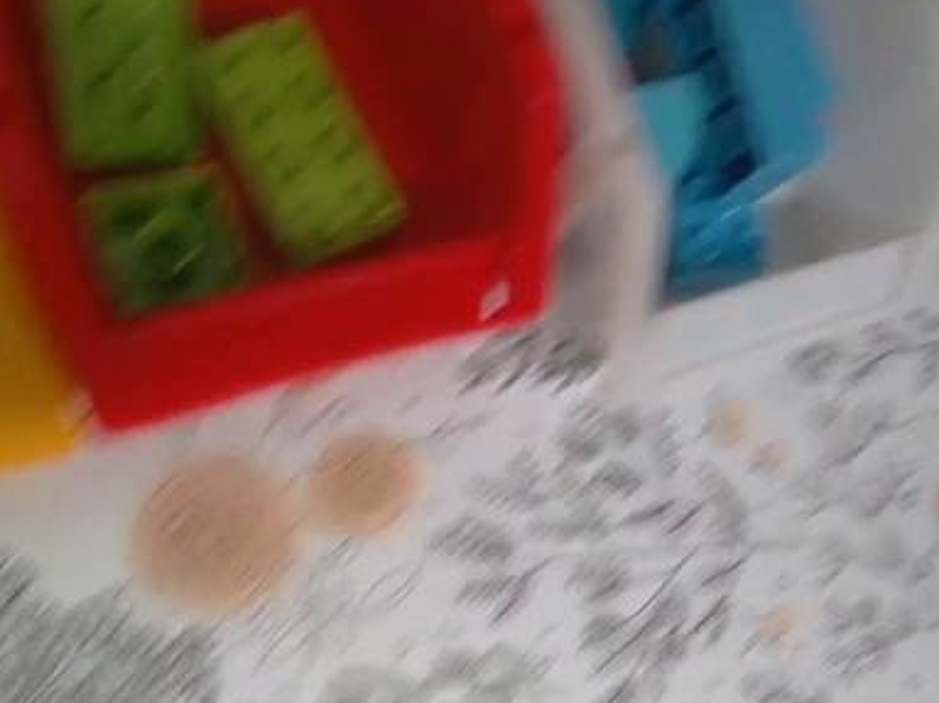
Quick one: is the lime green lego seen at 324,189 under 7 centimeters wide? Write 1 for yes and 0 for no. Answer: 1
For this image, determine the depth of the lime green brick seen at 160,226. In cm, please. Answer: 23.5 centimeters
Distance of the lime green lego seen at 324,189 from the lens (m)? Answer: 0.252 meters
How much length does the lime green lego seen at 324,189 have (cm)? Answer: 6.3 centimeters
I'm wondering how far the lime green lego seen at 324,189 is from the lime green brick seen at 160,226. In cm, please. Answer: 4.3 centimeters
